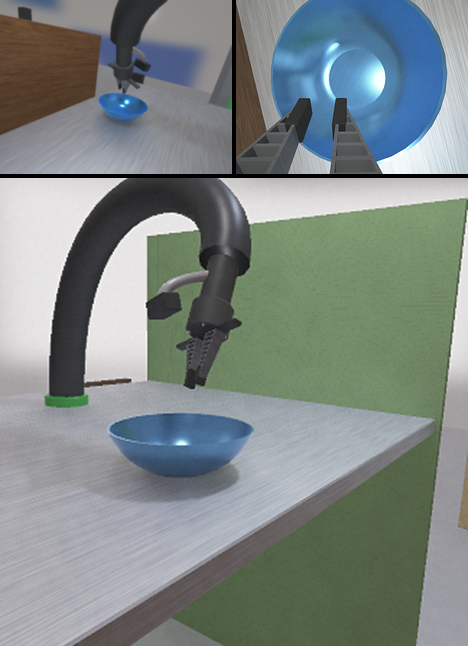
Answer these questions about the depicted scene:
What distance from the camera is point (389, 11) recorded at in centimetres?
14.1

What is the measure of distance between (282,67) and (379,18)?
126 millimetres

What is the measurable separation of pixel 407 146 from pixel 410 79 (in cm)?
7.0

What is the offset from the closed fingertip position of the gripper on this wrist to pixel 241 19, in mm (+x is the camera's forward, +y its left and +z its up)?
(147, 170, 127)

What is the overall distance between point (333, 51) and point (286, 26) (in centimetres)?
6.2

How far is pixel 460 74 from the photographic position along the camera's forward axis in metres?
0.158

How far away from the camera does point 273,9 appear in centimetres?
22.0

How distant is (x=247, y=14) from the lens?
0.769 ft

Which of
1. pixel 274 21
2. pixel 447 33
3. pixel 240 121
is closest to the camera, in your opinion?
pixel 447 33

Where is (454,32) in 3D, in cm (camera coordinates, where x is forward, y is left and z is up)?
(15.8, -11.5, 6.1)

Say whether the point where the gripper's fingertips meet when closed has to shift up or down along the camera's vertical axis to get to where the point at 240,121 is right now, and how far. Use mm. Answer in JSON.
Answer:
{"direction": "down", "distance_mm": 115}

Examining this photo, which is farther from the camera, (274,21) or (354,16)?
(274,21)

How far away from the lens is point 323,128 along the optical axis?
0.177 meters

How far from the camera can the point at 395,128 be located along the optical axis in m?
0.151

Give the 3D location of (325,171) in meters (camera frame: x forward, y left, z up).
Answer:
(0.209, 0.039, -0.126)

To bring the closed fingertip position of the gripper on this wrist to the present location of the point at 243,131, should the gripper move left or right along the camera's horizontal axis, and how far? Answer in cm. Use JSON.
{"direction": "left", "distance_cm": 38.4}

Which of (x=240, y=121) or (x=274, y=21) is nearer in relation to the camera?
(x=274, y=21)

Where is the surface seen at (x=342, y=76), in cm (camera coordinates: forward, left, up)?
(19.1, 1.3, 1.4)

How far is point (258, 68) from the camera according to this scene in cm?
23.3

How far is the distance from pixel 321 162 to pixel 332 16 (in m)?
0.202

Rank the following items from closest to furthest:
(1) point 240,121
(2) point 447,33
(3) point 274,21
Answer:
1. (2) point 447,33
2. (3) point 274,21
3. (1) point 240,121

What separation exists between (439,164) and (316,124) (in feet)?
0.513

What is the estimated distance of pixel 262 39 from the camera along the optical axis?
22.8cm

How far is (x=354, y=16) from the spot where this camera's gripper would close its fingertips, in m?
0.119

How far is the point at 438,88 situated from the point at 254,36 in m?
0.275

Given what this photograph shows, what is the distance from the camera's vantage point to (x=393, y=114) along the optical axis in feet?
0.533
